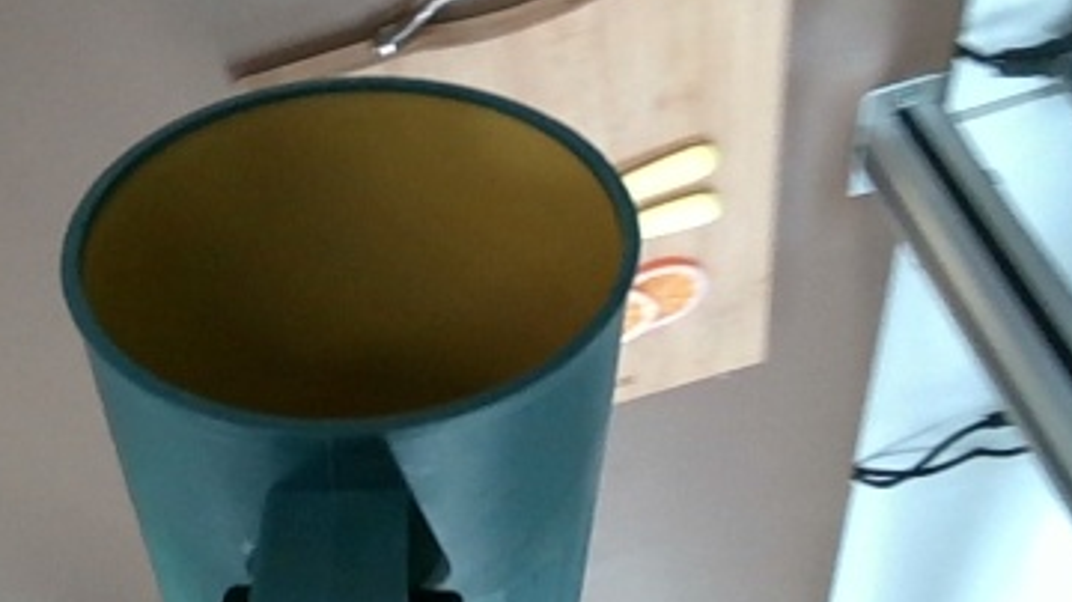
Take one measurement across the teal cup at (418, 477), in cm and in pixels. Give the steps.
True size ≈ 7.3 cm
Endpoints: (153, 561), (608, 418)
Size in the image = sqrt((608 - 153)^2 + (561 - 418)^2) = 477 px
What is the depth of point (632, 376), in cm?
71.0
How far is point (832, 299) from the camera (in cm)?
71.9
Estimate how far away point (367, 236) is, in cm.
21.1
